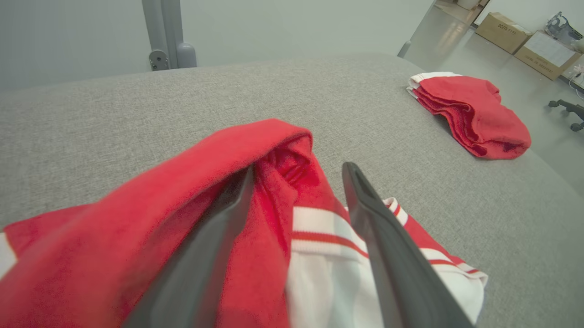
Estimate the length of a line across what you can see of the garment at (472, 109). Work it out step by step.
True size: about 16.8 cm
Endpoints: (435, 72), (518, 156)
Apparent size = sqrt((518 - 435)^2 + (156 - 72)^2) = 118 px
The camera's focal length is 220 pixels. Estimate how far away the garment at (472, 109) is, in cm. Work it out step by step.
Depth = focal length * true size / apparent size = 220 * 16.8 / 118 = 31.3 cm
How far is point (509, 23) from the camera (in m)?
2.65
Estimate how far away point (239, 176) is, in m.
0.09
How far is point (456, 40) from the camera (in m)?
2.58
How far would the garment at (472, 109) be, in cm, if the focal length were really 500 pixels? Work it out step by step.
Depth = focal length * true size / apparent size = 500 * 16.8 / 118 = 71.2 cm
